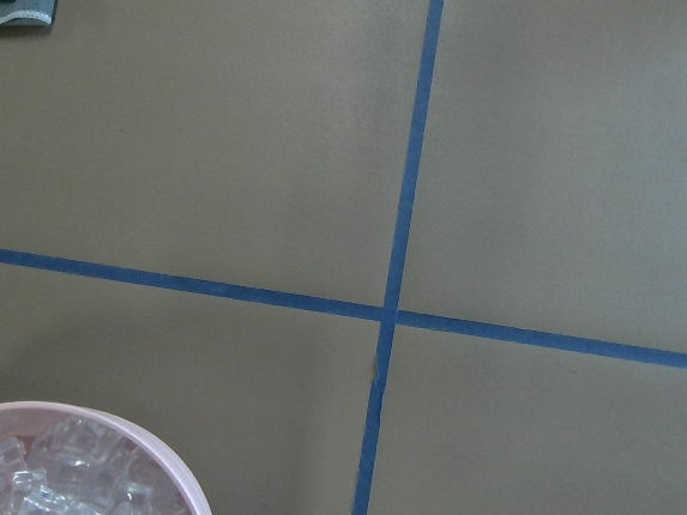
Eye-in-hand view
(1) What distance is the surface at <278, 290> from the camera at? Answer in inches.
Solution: About 15.3 in
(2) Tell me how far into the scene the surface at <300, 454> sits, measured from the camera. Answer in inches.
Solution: About 14.7 in
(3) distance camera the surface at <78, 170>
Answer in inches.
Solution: About 16.0 in
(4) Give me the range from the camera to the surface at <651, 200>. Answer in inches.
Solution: About 15.4 in
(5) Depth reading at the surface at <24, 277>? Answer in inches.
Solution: About 15.6 in
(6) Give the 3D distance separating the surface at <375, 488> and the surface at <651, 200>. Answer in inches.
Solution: About 10.9 in
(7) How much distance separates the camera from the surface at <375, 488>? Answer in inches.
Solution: About 14.5 in
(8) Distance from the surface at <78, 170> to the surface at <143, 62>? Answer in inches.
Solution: About 3.7 in
